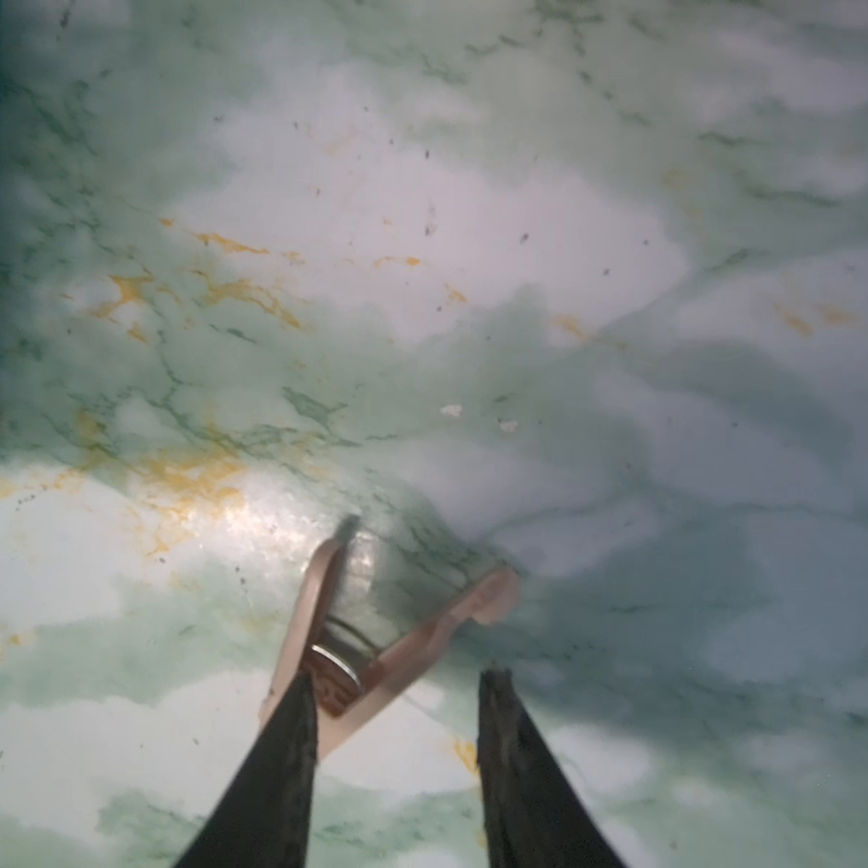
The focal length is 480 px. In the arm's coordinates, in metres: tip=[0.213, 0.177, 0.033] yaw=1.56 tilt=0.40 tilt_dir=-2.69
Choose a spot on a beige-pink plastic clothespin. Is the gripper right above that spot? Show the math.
Beige-pink plastic clothespin: pixel (443, 620)
Going straight down, the gripper lands at: (403, 639)
Offset right in the image ≈ 0.010 m
Offset up in the image ≈ 0.005 m
Image right, in the arm's axes = (cos(yaw), sin(yaw)) = (cos(1.56), sin(1.56)) = (0.011, 1.000)
Image up, in the arm's axes = (-sin(yaw), cos(yaw)) = (-1.000, 0.011)
Move = offset right × image right + offset up × image up = 0.010 × (0.011, 1.000) + 0.005 × (-1.000, 0.011) = (-0.005, 0.010) m
Goal = tip + move = (0.213, 0.177) + (-0.005, 0.010) = (0.208, 0.187) m
Distance to move = √((-0.005)² + 0.010²) = 0.011 m
Lined up (within 0.02 m)? 0.011 < 0.02, so yes
